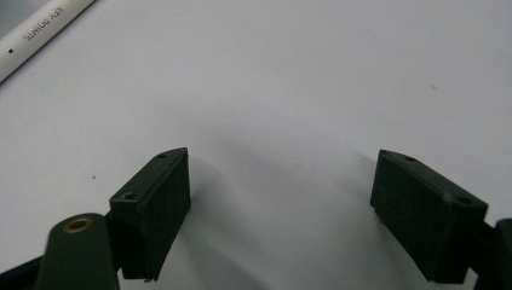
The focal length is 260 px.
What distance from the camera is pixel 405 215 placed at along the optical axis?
7.3 centimetres

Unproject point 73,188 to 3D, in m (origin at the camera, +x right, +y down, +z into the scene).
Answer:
(-0.074, 0.018, 0.105)

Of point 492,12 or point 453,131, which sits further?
point 492,12

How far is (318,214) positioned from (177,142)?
0.220 ft

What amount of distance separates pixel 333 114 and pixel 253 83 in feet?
0.140

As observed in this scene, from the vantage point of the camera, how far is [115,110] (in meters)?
0.125

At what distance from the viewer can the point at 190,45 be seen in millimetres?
148

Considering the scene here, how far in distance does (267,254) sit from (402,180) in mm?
51

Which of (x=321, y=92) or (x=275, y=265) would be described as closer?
(x=275, y=265)

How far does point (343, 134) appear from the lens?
0.118 meters

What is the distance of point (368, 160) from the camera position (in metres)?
0.112

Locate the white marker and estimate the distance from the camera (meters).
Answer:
[35, 39], 0.141 meters

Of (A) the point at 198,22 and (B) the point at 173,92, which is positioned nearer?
(B) the point at 173,92

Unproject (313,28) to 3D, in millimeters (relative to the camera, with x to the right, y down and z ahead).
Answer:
(34, -69, 156)

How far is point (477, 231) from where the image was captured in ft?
0.188

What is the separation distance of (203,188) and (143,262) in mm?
47

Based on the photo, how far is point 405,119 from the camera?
12.2cm

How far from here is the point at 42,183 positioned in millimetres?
107
